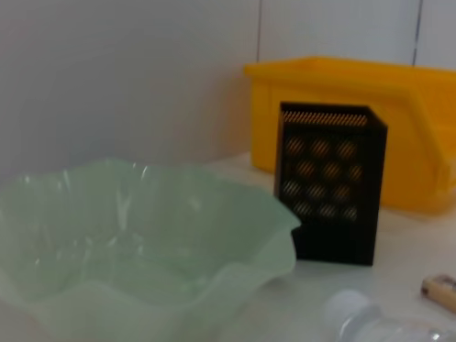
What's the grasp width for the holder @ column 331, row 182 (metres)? 0.074 metres
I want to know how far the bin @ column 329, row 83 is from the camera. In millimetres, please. 540 millimetres
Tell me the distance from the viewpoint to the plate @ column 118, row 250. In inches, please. 16.8 inches
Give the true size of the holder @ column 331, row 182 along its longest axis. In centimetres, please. 12.7 centimetres
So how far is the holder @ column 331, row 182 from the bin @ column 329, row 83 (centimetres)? 15.9 centimetres
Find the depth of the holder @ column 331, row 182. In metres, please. 0.409 metres
